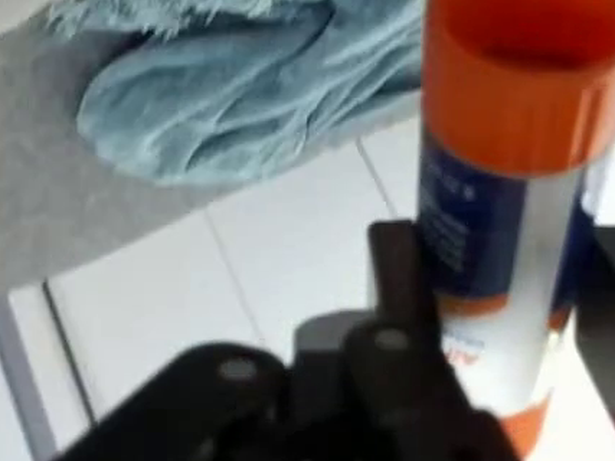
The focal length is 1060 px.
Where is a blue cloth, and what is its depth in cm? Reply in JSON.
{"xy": [264, 35], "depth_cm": 80.2}
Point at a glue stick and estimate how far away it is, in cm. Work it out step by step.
Location: (532, 10)
Edges: (421, 174), (593, 215)
Apparent span = √((593 - 421)² + (215 - 174)²) = 177 px
Actual span ≈ 2.4 cm
Distance from the camera = focal length × actual span / apparent span = 1060 × 2.4 / 177 = 14.4 cm
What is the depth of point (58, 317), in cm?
219.8
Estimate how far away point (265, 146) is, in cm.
95.6
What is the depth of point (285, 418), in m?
0.118
